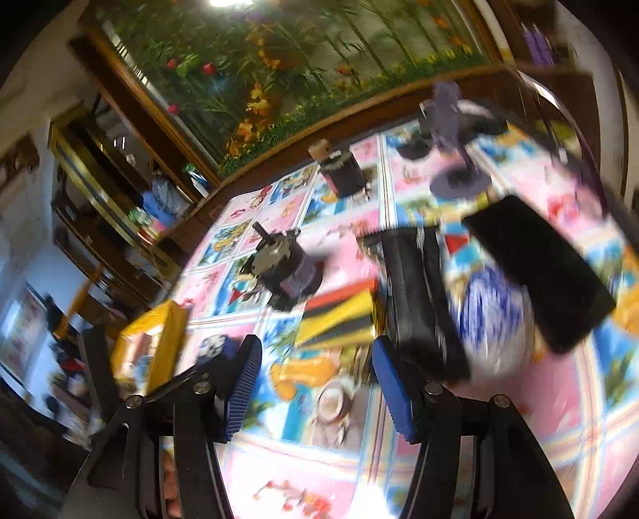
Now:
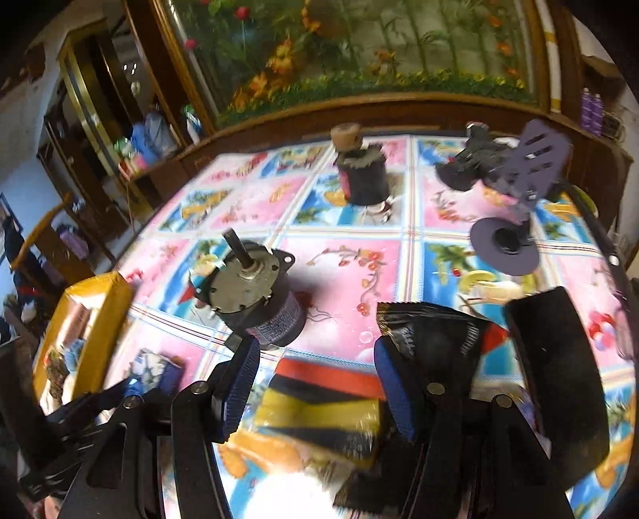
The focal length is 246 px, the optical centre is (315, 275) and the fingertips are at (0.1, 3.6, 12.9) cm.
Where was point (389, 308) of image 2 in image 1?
[365, 237]
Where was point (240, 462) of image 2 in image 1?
[291, 386]
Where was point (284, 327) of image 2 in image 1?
[306, 279]
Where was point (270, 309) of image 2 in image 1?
[292, 263]
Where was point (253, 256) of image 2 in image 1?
[275, 240]
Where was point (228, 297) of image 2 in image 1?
[263, 266]
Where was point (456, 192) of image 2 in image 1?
[416, 160]
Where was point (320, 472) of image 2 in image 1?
[350, 369]
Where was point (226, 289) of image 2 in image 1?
[261, 263]
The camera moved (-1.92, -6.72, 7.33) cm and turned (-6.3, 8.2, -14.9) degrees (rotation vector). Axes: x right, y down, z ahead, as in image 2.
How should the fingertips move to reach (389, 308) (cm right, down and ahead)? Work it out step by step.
In image 1: (365, 237)
Lens distortion: small
Without the rotation = (365, 237) rotated by (6.3, -8.2, 14.9) degrees = (342, 220)
Disparity in y = 220 - 308 = -88 px
Pixels from centre = 220 - 275 = -55 px
Depth = (focal length × move down - pixels from centre × move ahead) / disparity = (246 × (-6.72) - (-55) × 7.33) / (-88) = (-1653.12 - (-403.15)) / (-88) = -1249.97 / (-88) = 14.2 cm
Right of the camera = (x - centre x) × depth / focal length = (389 - 315) × 14.2 / 246 = 4.3 cm
Down from the camera = (y - centre y) × depth / focal length = (308 - 275) × 14.2 / 246 = 1.9 cm
From the fingertips = (right, down, depth) - fingertips = (4.3, 1.9, 14.2) - (0.1, 3.6, 12.9) = (4.2, -1.7, 1.3) cm
Between the fingers? no
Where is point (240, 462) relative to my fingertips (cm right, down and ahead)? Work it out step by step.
In image 1: (291, 386)
Lens distortion: too large to triangulate
Depth by eye ≈ 12.9 cm
Right of the camera ≈ -5.2 cm
Down from the camera ≈ 13.0 cm
From the fingertips = (right, down, depth) - fingertips = (-5.2, 13.0, 12.9) - (0.1, 3.6, 12.9) = (-5.3, 9.4, 0.0) cm
Between the fingers? no
